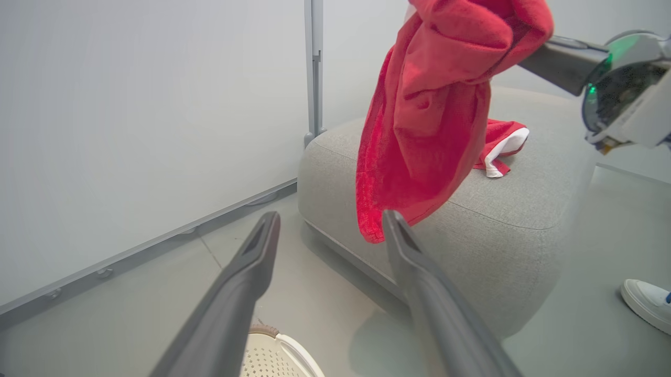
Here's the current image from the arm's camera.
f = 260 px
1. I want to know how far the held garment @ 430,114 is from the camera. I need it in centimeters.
18.9 centimeters
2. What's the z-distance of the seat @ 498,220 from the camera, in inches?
14.2 inches
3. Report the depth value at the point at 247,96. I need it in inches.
27.5 inches
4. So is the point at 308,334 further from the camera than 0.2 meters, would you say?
yes
